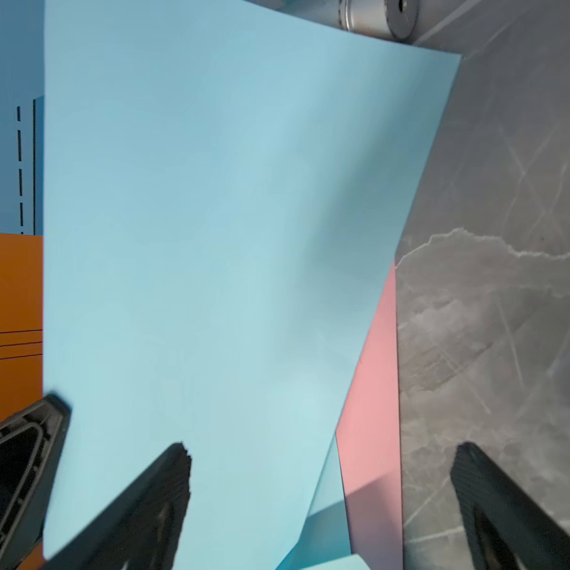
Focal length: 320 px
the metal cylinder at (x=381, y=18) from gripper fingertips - 17 centimeters
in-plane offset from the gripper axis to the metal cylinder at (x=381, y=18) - right 3 centimeters, then up 12 centimeters
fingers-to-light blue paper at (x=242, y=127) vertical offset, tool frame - up 8 centimeters
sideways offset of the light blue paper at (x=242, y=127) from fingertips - left 5 centimeters
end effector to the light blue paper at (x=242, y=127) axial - 13 centimeters
